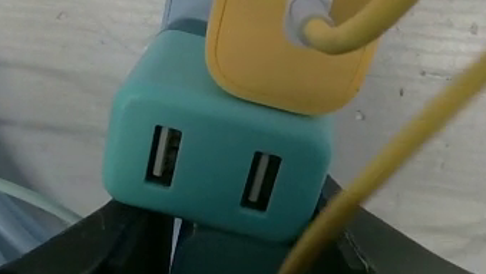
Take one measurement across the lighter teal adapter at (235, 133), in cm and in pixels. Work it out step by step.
Real size ≈ 4.0 cm
Endpoints: (113, 99), (328, 160)
Size in the image = √((328 - 113)² + (160 - 99)²) = 223 px
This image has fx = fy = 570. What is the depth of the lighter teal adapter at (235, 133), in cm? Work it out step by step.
Distance from the camera = focal length × real size / size in the image = 570 × 4.0 / 223 = 10.2 cm
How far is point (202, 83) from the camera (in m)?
0.103
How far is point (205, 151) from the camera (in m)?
0.100
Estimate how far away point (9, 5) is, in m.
0.172
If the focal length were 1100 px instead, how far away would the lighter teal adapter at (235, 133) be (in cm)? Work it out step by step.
Distance from the camera = focal length × real size / size in the image = 1100 × 4.0 / 223 = 19.7 cm
